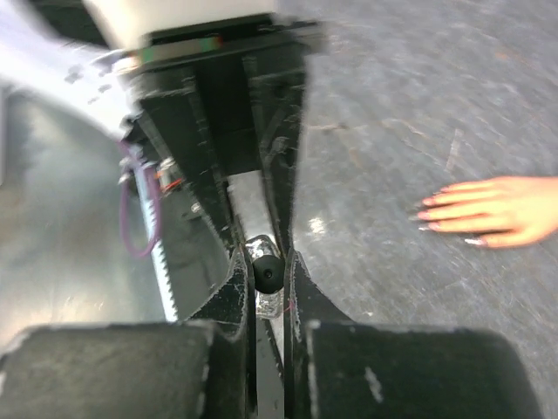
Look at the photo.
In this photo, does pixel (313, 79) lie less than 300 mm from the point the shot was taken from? No
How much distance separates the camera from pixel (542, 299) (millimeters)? 403
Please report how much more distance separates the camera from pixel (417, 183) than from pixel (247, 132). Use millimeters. 299
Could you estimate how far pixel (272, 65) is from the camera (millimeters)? 122
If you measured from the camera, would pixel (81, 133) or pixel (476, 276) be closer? pixel (476, 276)
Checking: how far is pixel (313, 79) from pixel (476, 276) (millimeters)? 362
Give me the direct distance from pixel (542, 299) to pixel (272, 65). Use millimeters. 453
